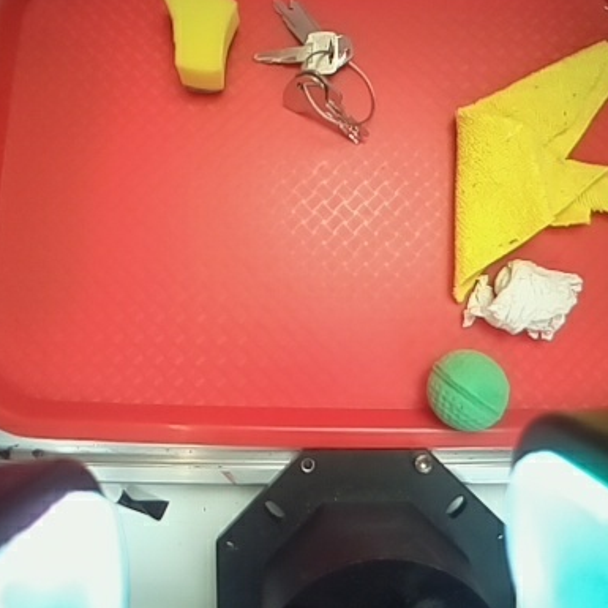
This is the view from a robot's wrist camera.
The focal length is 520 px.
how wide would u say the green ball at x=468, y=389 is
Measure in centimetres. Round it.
4 centimetres
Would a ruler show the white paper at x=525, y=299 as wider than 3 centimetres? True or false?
True
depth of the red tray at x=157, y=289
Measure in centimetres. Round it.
29 centimetres
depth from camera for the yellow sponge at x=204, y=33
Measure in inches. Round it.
11 inches
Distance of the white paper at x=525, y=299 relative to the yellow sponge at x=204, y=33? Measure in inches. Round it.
9 inches
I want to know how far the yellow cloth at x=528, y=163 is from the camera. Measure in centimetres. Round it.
26 centimetres
